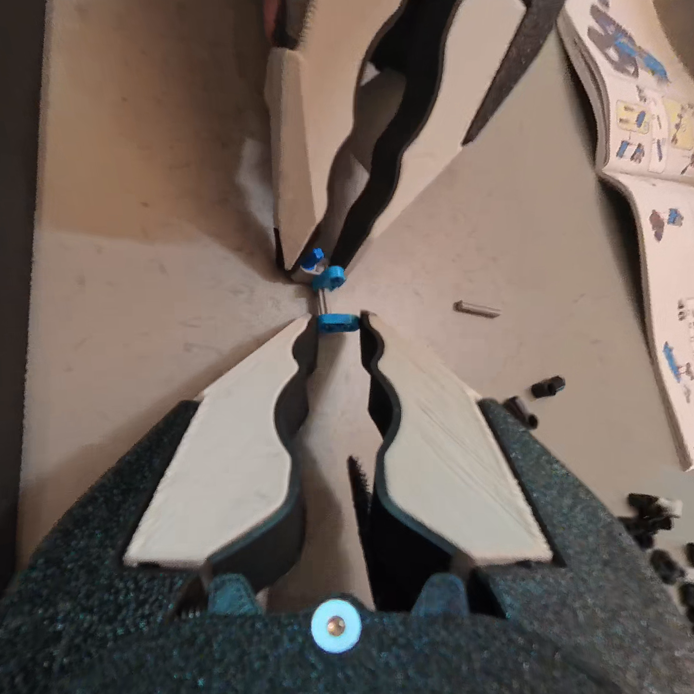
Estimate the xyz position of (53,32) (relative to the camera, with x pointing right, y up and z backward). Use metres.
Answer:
(-0.098, 0.104, -0.141)

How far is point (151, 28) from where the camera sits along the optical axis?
15.6 cm

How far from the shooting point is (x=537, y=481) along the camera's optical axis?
7.5 cm

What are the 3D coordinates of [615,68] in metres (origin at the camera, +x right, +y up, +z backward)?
(0.167, 0.172, -0.269)

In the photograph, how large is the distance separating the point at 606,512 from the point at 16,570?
5.41 inches

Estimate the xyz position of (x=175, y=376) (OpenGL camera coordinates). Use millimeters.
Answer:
(-55, -10, -132)

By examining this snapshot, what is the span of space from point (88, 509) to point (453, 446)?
0.219 ft

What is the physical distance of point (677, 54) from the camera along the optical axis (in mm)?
351

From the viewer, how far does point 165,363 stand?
132mm

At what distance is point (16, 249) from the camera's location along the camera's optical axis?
11.5cm

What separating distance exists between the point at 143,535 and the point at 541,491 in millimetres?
67

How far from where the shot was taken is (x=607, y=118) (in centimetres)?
25.7

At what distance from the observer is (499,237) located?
0.698 feet

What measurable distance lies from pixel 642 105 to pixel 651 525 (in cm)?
25.1

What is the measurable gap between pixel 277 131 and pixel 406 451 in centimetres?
10.0

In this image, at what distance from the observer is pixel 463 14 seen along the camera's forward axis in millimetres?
123

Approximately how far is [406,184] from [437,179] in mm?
69

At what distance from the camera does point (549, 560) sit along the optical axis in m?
0.062
